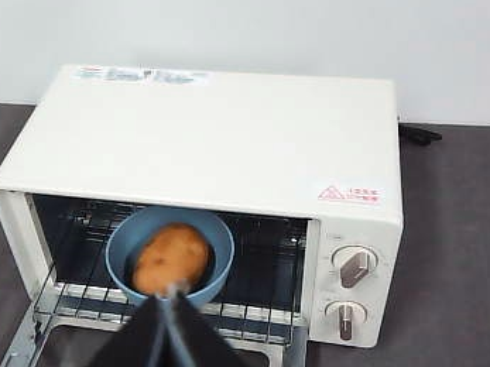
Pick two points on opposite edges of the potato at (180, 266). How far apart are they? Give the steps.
True size ≈ 5.9 cm
Edge pixels: (144, 248), (201, 277)
Size in the image = sqrt((201 - 144)^2 + (277 - 248)^2) = 64 px
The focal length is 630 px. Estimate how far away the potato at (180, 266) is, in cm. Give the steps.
Distance = focal length * true size / size in the image = 630 * 5.9 / 64 = 58.1 cm
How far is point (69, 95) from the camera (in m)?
0.660
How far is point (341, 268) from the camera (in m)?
0.550
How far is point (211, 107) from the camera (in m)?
0.630
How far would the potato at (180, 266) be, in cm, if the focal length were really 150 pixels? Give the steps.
Distance = focal length * true size / size in the image = 150 * 5.9 / 64 = 13.8 cm
